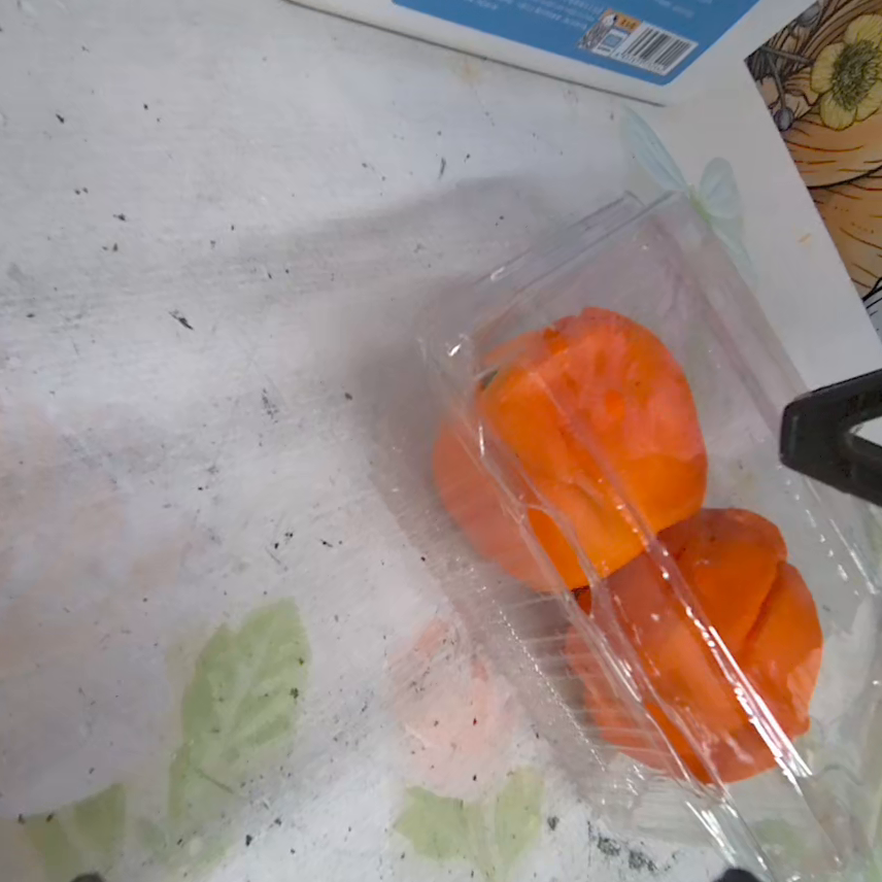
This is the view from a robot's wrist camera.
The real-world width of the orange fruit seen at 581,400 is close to 8.0 cm.
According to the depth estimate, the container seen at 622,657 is 18.9 cm from the camera.
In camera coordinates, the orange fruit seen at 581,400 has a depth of 18.9 cm.
